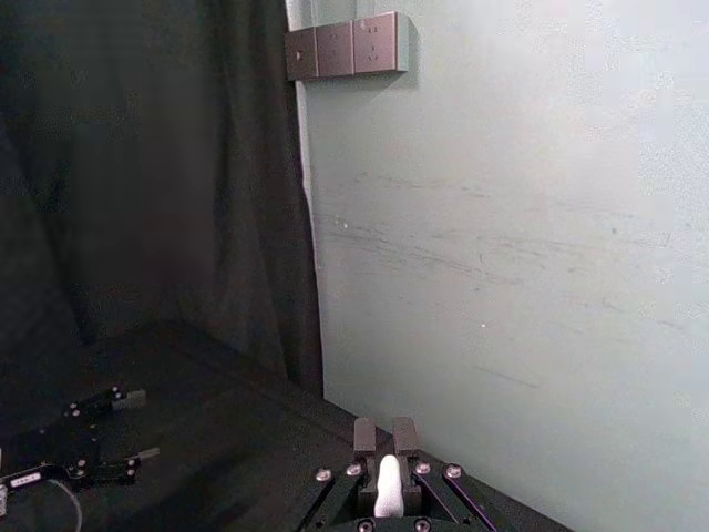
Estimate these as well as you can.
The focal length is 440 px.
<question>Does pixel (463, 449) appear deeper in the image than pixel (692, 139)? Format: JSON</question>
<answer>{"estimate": true}</answer>
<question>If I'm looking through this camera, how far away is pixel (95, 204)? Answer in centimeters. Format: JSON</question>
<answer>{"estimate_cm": 80.0}</answer>
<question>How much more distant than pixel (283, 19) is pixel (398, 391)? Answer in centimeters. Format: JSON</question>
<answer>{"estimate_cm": 13.8}</answer>
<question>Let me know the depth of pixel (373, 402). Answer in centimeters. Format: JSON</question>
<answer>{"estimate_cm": 105.6}</answer>
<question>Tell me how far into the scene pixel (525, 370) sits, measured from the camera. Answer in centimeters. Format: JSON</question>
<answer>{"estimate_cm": 77.3}</answer>
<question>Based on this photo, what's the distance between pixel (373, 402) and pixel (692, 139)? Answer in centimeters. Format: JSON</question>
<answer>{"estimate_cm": 80.4}</answer>
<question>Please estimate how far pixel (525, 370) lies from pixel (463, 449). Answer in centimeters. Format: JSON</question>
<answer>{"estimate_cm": 25.9}</answer>
